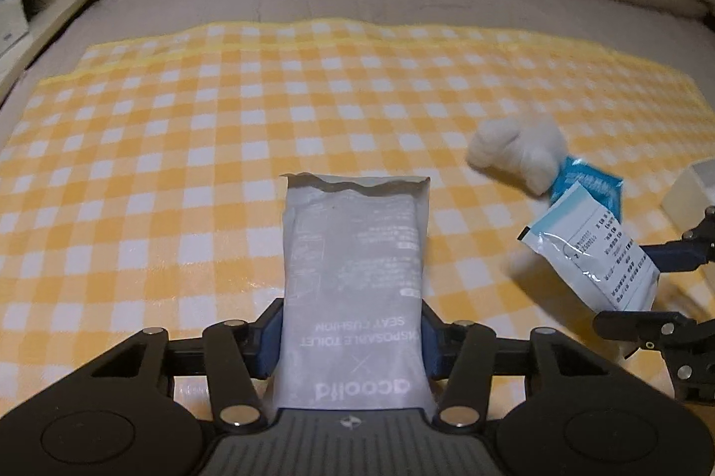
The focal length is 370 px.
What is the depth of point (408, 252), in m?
0.149
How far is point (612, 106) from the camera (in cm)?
34.8
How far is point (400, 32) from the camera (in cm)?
40.3
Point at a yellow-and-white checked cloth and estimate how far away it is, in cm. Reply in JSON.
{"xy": [201, 136], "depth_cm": 25.8}
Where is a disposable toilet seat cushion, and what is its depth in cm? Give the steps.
Pixel: (356, 284)
Edges: (284, 291), (421, 294)
Span in the image = √((421 − 284)² + (294 − 291)²) = 137 px
Real span ≈ 5.2 cm
Depth = focal length × real span / span in the image = 370 × 5.2 / 137 = 14.0 cm
